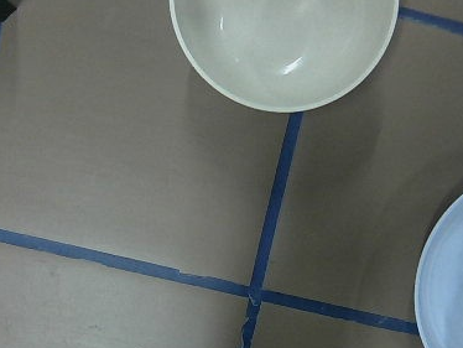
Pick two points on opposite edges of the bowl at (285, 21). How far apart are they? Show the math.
Actual size ≈ 14.6 cm
Edge pixels: (173, 25), (394, 25)
Apparent size = 394 − 173 = 221 px
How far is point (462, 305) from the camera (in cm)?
46.1
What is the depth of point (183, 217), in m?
0.451
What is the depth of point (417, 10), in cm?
44.4
